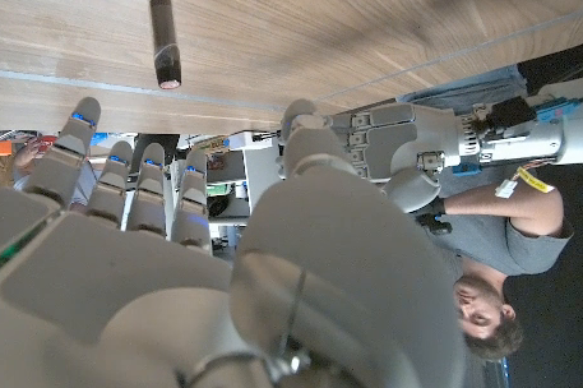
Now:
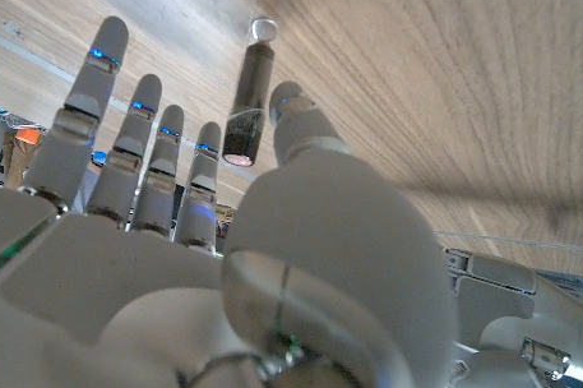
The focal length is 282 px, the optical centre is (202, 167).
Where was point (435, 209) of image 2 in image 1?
[354, 63]
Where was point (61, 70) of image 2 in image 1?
[16, 73]
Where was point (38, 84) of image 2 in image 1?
[1, 93]
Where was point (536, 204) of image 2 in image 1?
[414, 30]
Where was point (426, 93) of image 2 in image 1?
out of view
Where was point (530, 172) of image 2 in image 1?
[392, 9]
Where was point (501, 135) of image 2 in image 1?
out of view
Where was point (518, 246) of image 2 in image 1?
[430, 68]
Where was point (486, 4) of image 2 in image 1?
out of view
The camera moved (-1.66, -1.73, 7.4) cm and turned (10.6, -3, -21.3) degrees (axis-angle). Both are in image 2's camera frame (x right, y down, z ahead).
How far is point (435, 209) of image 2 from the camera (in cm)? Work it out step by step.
Same point in image 1: (354, 63)
Lens distortion: small, but non-square pixels can throw off triangulation
Depth by eye ≈ 36.9 cm
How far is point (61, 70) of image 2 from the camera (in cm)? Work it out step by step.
Same point in image 1: (16, 73)
Lens distortion: small, but non-square pixels can throw off triangulation
Depth by eye ≈ 28.3 cm
